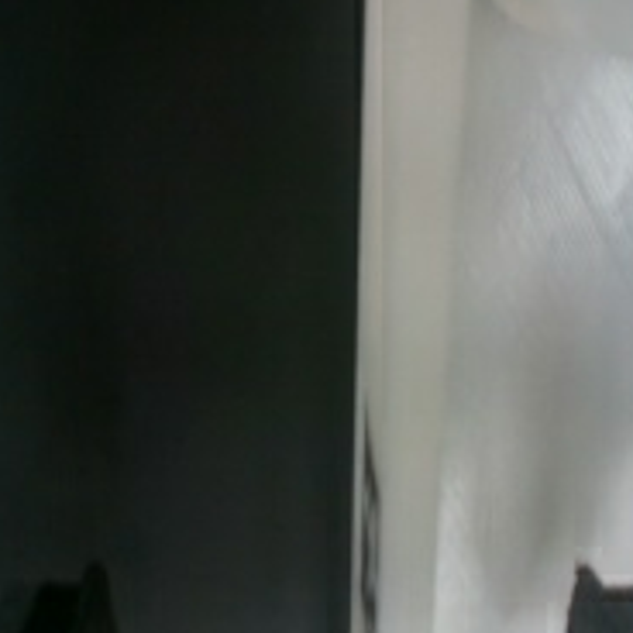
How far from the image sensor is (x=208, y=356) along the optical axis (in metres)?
0.090

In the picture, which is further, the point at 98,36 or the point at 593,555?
the point at 593,555

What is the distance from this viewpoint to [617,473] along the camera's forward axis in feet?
0.317

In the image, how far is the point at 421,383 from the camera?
0.081 m

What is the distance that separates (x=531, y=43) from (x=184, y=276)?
5.6 centimetres

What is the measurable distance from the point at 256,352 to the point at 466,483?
37 mm

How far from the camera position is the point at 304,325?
3.54 inches

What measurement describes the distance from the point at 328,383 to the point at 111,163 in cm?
4.0

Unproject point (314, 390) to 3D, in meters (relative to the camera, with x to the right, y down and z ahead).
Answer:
(0.000, 0.007, 0.092)

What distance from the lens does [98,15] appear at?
0.260 feet

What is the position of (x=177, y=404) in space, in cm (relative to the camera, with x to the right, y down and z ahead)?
(-2.4, 0.8, 9.2)

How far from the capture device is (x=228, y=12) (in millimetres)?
80

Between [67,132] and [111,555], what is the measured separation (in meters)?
0.043

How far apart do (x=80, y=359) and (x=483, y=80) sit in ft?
0.222

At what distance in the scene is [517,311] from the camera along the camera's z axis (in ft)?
0.296

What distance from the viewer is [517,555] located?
99mm

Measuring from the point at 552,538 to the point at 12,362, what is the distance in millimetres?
95

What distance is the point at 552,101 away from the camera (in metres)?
0.084

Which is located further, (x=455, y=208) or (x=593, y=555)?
(x=593, y=555)

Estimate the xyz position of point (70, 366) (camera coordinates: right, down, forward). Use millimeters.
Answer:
(-41, 5, 90)
